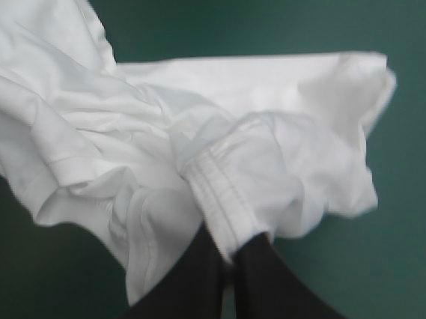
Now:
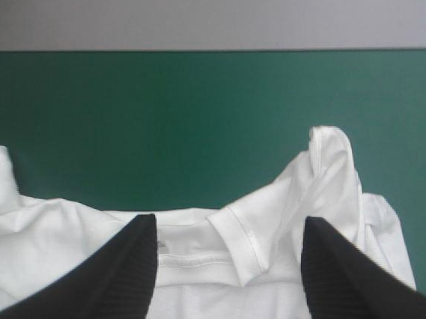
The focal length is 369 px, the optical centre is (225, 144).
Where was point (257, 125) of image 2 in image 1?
out of view
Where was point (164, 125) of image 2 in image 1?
out of view
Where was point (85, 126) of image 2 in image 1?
out of view
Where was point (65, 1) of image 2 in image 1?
out of view
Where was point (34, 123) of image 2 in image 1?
out of view
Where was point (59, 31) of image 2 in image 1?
out of view
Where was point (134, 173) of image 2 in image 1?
out of view
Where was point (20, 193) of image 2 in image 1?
out of view
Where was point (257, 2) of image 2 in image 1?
out of view
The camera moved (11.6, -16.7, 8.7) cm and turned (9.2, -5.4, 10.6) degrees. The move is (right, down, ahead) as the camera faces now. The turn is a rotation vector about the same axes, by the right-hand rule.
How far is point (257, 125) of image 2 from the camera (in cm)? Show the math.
Same point in image 1: out of view, so can't triangulate
Estimated depth ≈ 37.5 cm
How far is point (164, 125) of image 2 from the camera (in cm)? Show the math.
Same point in image 1: out of view, so can't triangulate
Estimated depth ≈ 40.3 cm
